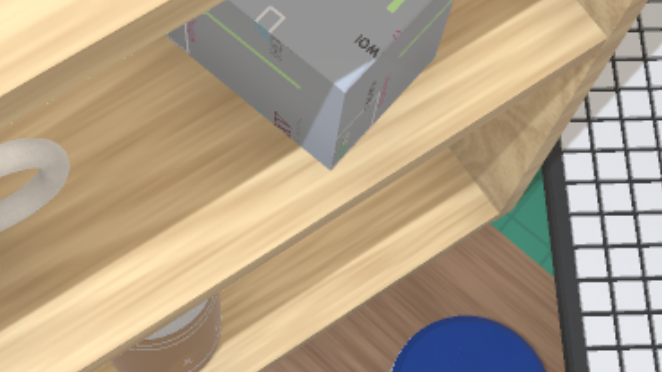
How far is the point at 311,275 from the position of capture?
0.67 metres

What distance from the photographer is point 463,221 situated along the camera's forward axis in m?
0.69

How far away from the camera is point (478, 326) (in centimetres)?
64.6

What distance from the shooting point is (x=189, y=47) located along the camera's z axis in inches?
18.22

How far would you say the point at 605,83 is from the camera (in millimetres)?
719

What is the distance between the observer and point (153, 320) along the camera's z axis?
0.43m

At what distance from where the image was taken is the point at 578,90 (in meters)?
0.54

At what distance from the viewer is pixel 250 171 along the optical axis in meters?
0.46

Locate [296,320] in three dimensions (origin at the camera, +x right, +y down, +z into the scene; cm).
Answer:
(-1.9, 7.3, 66.3)

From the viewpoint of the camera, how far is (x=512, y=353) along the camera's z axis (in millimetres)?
642
